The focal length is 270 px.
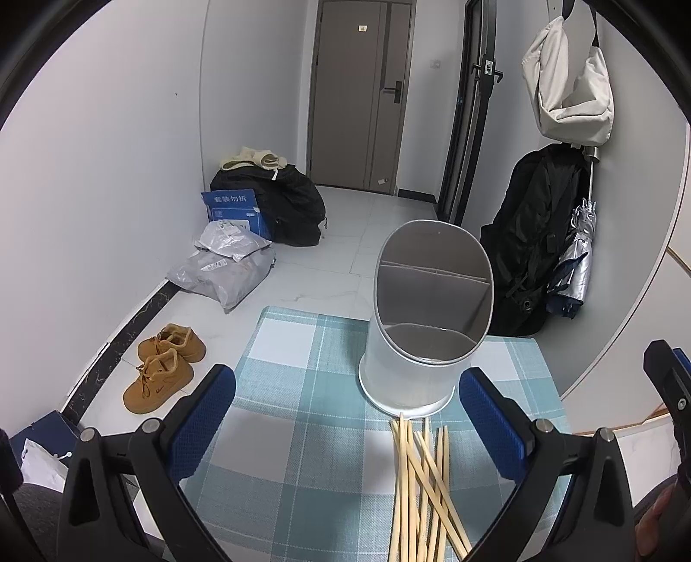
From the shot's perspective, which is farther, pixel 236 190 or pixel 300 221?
pixel 300 221

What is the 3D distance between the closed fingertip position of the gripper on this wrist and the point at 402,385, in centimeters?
12.2

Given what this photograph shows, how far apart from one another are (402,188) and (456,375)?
243.5 cm

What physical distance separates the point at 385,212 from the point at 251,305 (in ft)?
4.505

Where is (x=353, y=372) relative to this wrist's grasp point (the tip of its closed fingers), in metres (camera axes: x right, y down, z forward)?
(0.010, 0.059, 0.186)

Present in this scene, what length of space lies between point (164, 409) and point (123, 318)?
40.8 cm

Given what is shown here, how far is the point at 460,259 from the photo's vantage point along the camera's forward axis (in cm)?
24.8

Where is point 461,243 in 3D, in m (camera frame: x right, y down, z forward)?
(0.116, -0.052, 0.245)

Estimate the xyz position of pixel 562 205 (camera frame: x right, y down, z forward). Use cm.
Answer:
(39.9, -16.5, 34.6)

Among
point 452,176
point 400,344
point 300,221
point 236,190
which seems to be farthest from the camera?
point 452,176

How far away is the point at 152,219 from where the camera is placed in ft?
2.678

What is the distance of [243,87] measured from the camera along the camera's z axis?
1.102m

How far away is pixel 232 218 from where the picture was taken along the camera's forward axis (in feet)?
3.889

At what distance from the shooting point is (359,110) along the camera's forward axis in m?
1.963

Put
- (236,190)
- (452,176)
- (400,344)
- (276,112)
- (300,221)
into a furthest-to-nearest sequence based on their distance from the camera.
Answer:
(452,176) → (276,112) → (300,221) → (236,190) → (400,344)

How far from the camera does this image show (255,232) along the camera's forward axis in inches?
49.02

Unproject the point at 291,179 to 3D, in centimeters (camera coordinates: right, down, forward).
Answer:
(-25.8, -55.8, 118.4)

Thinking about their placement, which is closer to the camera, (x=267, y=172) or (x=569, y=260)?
(x=569, y=260)

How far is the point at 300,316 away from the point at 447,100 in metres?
2.365

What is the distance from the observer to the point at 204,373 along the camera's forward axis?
74.8cm

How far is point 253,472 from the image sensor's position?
0.666 ft

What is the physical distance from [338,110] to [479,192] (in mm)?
1675

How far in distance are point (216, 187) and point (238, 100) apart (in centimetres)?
57.4

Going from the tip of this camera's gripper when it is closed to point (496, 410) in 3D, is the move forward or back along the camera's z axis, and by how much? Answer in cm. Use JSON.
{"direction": "back", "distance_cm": 5.7}

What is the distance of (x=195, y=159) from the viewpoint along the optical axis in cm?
97.3

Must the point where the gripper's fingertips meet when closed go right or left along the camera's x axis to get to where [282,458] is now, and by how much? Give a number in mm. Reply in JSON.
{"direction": "left", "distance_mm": 60}

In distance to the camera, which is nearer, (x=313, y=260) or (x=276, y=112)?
(x=313, y=260)
